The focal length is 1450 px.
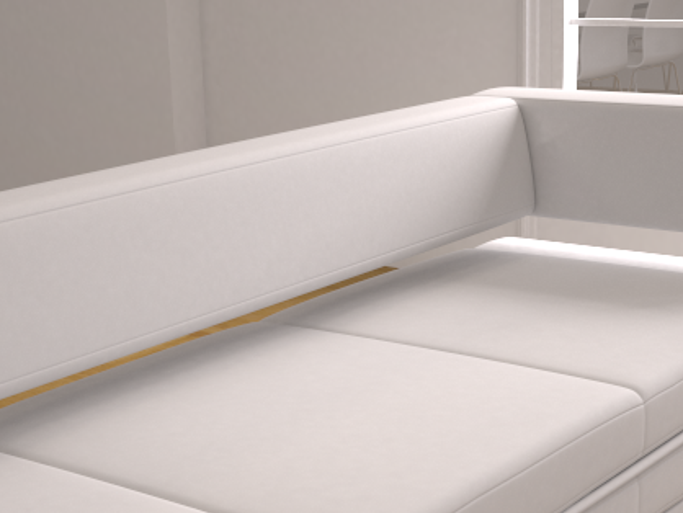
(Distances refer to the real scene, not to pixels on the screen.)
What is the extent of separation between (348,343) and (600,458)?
21.3 inches

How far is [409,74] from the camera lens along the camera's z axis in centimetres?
512

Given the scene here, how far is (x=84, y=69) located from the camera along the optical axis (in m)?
5.85

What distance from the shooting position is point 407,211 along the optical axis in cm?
280

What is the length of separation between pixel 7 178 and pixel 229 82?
4.09ft

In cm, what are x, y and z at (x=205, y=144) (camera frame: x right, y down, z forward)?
(-54, -44, 576)

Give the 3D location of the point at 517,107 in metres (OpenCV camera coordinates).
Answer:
(0.38, -0.32, 3.15)

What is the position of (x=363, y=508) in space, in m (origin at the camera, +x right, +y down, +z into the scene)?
(0.03, 0.32, 1.81)

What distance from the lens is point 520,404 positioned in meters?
2.18

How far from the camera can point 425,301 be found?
110 inches

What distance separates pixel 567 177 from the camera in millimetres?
3130

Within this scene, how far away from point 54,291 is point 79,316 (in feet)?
0.19

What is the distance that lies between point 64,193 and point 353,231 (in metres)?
0.66

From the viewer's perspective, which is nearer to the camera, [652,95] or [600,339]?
[600,339]

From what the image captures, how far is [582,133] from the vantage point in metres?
3.09

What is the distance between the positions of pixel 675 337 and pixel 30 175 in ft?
13.6

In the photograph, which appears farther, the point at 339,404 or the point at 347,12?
the point at 347,12

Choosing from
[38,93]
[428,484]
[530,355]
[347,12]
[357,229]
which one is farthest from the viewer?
[38,93]

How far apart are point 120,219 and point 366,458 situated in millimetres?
559

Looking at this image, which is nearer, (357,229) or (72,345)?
(72,345)

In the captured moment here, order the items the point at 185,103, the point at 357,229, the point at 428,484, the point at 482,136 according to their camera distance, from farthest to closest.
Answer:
the point at 185,103 → the point at 482,136 → the point at 357,229 → the point at 428,484

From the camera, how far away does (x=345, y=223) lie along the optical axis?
2.65m

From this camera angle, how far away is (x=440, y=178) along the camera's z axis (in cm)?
289
